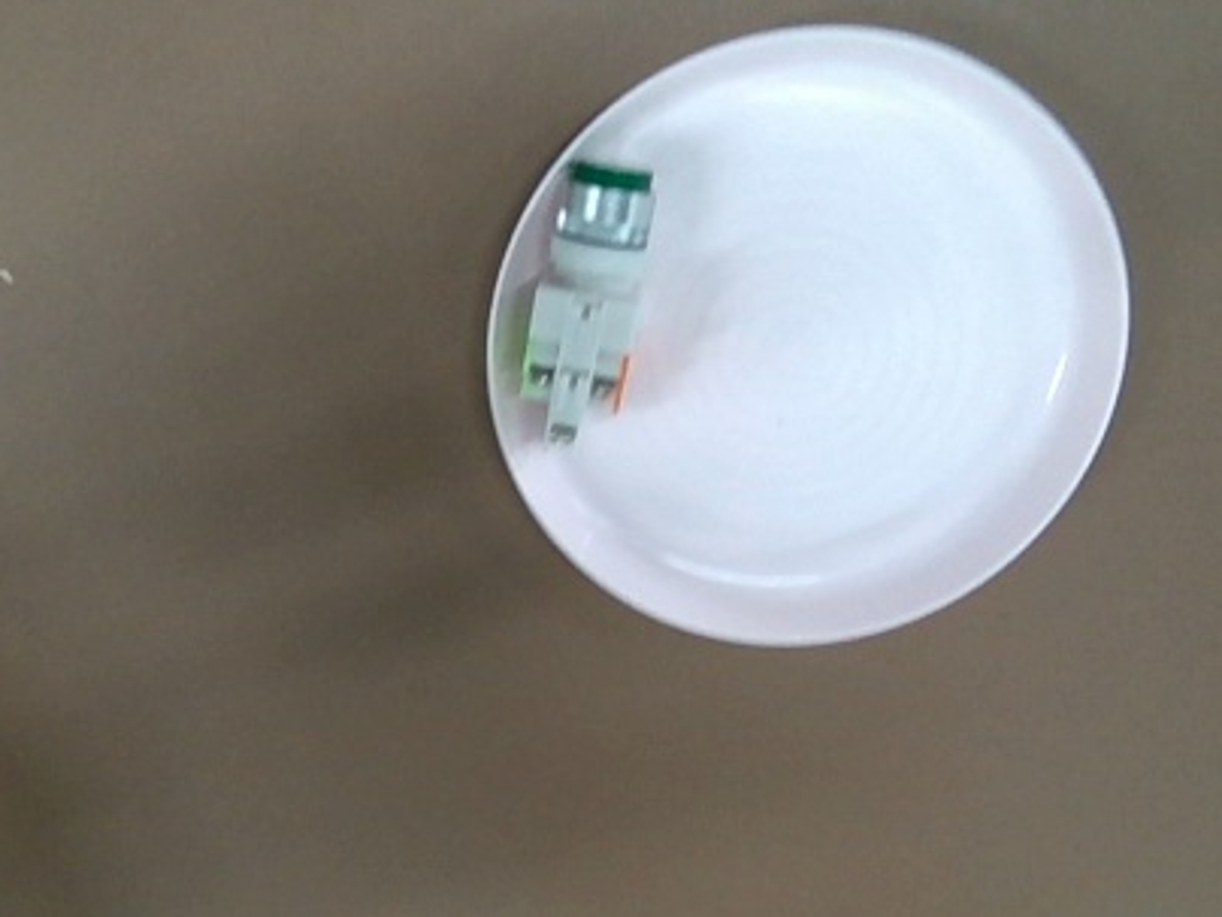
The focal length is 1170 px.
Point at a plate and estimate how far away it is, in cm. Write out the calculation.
Position in the image: (872, 394)
Edge pixels: (488, 335), (1126, 335)
Apparent span = 1126 - 488 = 638 px
Actual span ≈ 18.4 cm
Distance = focal length * actual span / apparent span = 1170 * 18.4 / 638 = 33.7 cm
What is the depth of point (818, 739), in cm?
41.5
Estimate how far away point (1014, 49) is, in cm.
32.2
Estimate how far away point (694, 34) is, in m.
0.329
